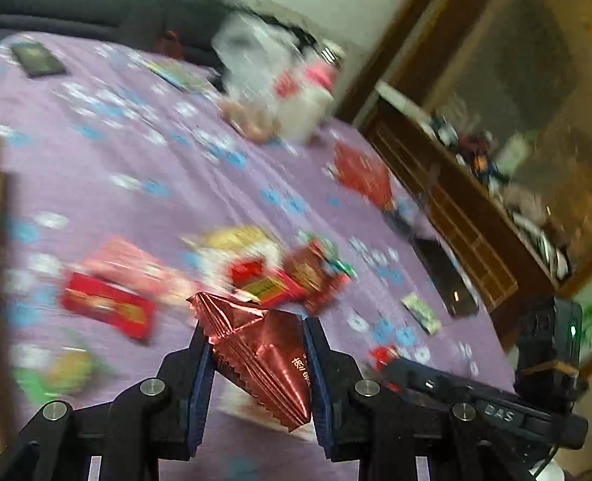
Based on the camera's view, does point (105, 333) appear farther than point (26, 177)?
No

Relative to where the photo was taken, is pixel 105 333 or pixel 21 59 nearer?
pixel 105 333

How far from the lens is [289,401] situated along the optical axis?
0.09 metres

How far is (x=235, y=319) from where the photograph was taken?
0.319ft

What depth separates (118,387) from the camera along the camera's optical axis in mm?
161

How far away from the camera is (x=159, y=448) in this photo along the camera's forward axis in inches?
2.34

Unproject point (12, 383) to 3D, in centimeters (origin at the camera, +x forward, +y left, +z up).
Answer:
(11.9, 15.7, -8.2)

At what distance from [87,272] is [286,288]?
16.0 cm

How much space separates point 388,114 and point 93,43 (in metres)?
1.29

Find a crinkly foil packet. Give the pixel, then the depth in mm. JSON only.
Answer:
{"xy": [261, 354], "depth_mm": 91}

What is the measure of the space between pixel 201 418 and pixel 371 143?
1573 mm

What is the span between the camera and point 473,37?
1305 millimetres

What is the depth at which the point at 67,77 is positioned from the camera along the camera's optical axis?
1.206 feet

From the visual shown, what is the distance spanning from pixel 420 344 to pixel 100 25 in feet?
5.13

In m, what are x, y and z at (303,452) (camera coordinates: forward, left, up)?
(0.192, -0.009, -0.145)

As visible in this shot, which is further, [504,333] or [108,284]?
[504,333]

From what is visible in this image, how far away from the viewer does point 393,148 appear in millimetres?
1383

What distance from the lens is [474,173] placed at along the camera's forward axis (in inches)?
43.00
